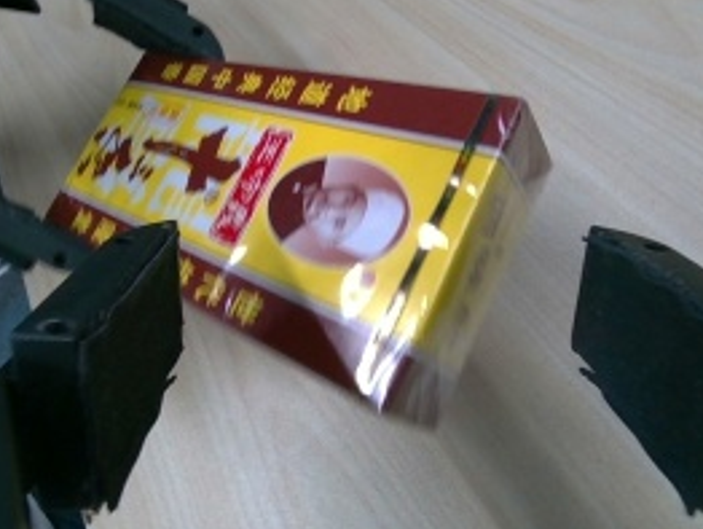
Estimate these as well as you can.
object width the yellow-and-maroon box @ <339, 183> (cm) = 6
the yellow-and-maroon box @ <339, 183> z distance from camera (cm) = 11
